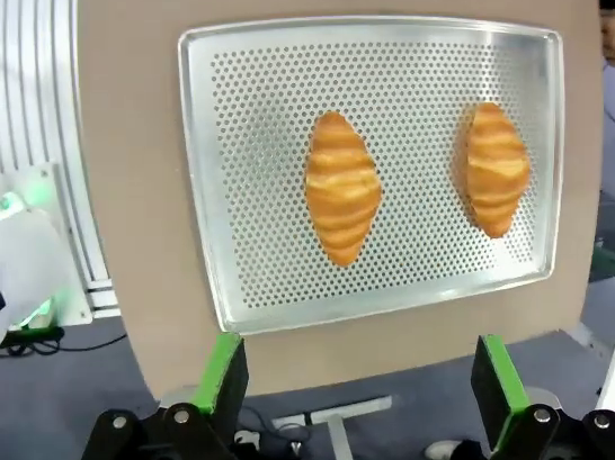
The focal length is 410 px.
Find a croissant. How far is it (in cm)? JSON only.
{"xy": [341, 178], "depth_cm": 35.3}
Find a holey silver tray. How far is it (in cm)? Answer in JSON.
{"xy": [403, 77], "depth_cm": 38.2}
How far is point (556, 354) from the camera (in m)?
1.812
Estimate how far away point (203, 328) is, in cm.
41.2
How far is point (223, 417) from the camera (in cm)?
10.1
